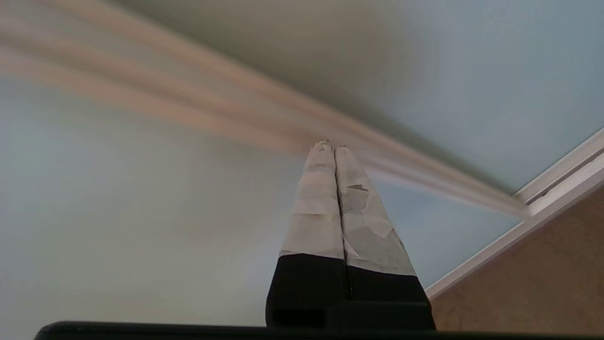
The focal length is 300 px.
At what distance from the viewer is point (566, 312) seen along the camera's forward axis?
1.775 feet

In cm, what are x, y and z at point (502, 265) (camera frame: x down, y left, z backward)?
(19.5, -40.9, -61.8)

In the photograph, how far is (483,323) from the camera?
61.8cm

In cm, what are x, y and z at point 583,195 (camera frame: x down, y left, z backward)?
(4.3, -48.1, -51.7)

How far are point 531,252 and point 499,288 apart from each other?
95 millimetres

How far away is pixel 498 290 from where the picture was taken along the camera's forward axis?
2.016 ft

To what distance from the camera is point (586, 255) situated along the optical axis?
0.54 metres

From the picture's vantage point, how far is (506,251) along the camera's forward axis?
2.023ft

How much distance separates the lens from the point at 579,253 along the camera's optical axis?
0.55 m

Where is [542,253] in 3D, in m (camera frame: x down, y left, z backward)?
(0.160, -0.460, -0.579)

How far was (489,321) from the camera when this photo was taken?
614 mm

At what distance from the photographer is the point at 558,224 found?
0.57 m

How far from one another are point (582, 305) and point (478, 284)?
6.35 inches

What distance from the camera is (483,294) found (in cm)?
62.9
